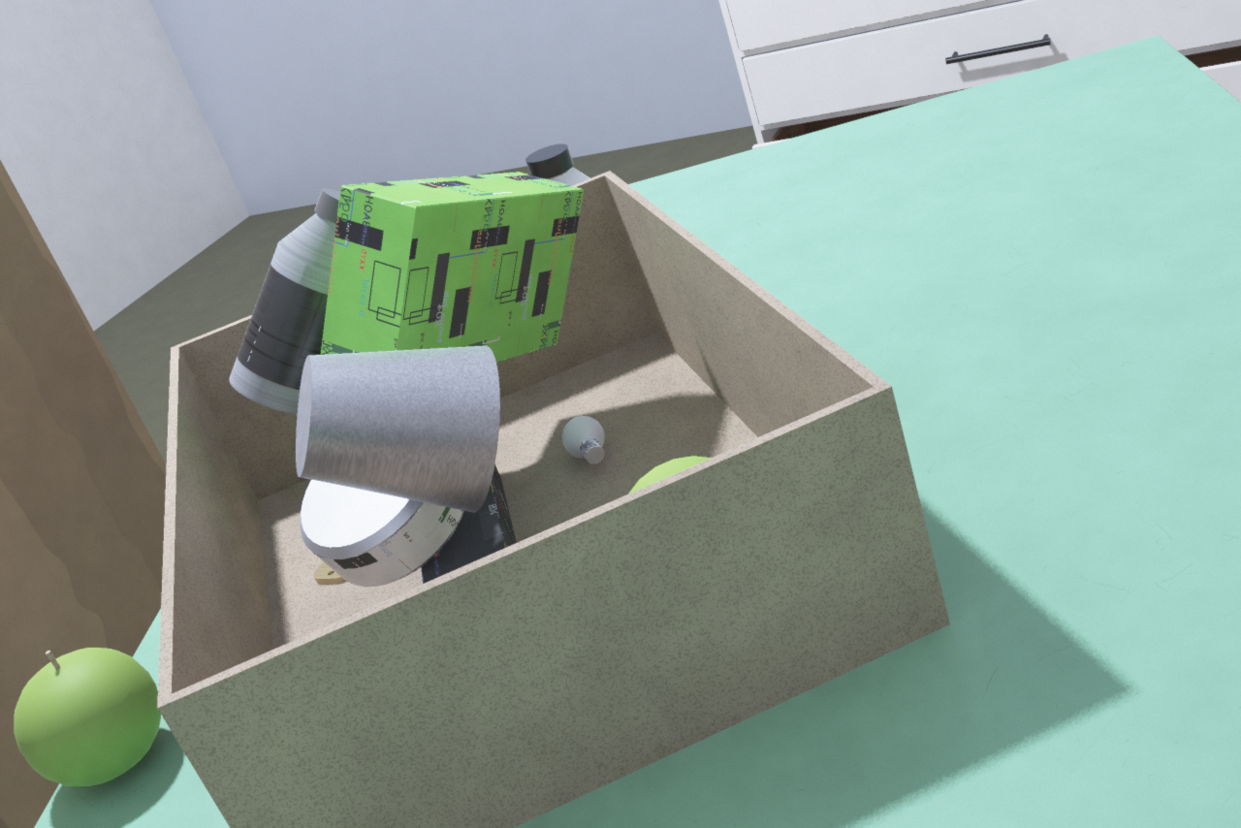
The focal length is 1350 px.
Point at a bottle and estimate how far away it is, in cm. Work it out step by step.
Location: (289, 312)
Edge pixels: (261, 403), (337, 191)
Apparent size = √((337 - 261)² + (403 - 191)²) = 225 px
Physical size ≈ 12.8 cm
Depth = focal length × physical size / apparent size = 1350 × 12.8 / 225 = 76.8 cm
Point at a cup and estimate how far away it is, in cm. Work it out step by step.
Location: (402, 423)
Edge pixels: (393, 496), (402, 350)
Apparent size = √((402 - 393)² + (496 - 350)²) = 146 px
Physical size ≈ 6.6 cm
Depth = focal length × physical size / apparent size = 1350 × 6.6 / 146 = 61.0 cm
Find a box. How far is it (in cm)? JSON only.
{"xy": [451, 264], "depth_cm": 69.8}
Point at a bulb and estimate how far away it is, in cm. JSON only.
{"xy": [585, 439], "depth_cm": 78.4}
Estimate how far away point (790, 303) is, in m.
0.909
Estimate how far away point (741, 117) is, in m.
3.847
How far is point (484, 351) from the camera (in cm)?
62.0
